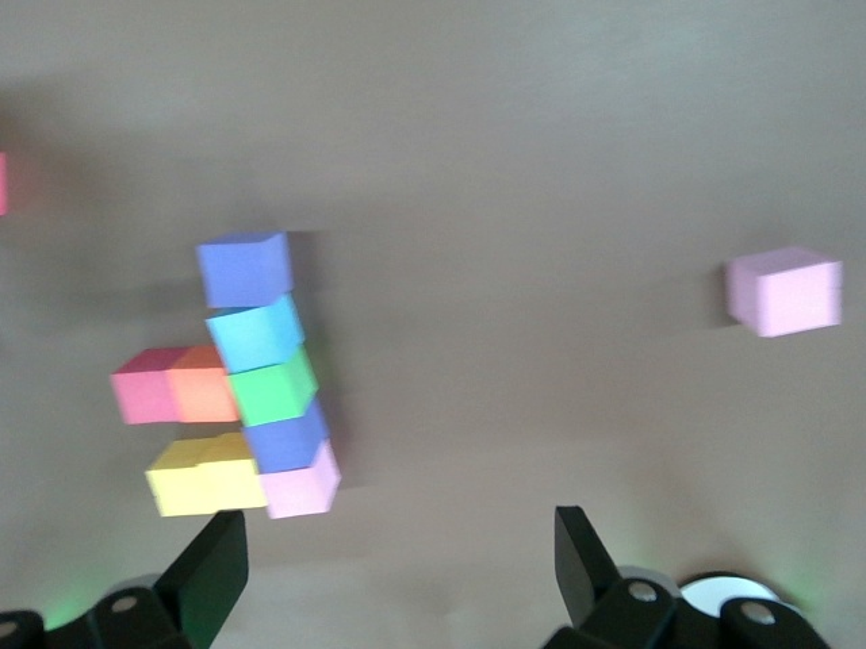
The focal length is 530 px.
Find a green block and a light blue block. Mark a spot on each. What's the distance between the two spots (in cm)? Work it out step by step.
Green block: at (272, 392), depth ≈ 52.1 cm
Light blue block: at (260, 337), depth ≈ 50.0 cm
Offset across the image ≈ 5.6 cm
Depth offset = 52.1 - 50.0 = 2.1 cm
Total distance = √(offset across the image² + depth offset²) = √(5.6² + 2.1²) = 6.0 cm
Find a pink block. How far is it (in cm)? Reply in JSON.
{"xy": [782, 291], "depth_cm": 46.0}
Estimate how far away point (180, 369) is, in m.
0.530
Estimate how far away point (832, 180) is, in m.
0.477
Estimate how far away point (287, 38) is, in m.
0.458
